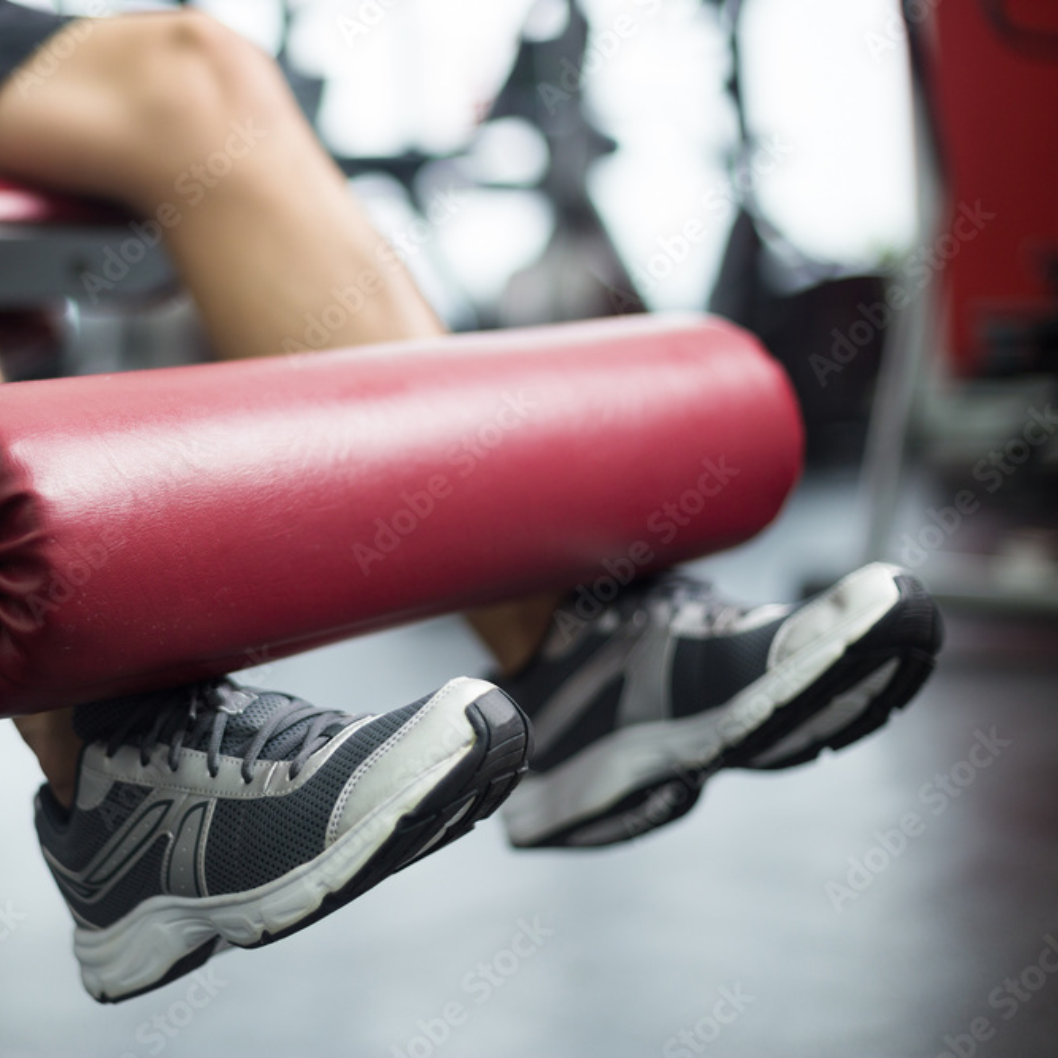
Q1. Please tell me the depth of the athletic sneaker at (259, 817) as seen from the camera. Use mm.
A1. 1048 mm

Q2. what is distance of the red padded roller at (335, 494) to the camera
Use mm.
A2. 1026 mm

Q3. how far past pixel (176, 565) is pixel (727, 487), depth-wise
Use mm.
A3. 219 mm

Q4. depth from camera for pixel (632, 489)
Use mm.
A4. 1141 mm

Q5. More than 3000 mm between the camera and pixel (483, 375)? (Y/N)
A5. N

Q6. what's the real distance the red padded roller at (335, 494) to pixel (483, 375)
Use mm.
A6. 134 mm

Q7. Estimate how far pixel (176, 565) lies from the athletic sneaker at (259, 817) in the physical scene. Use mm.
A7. 144 mm

